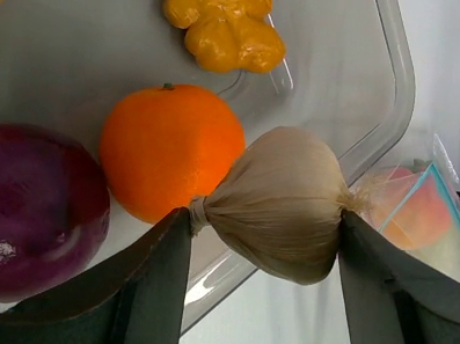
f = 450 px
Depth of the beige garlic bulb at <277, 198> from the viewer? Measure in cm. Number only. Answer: 13.0
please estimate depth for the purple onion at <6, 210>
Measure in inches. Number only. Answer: 6.7
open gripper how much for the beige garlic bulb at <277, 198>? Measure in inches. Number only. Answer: 1.5
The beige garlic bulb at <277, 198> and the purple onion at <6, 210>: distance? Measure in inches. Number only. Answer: 4.3
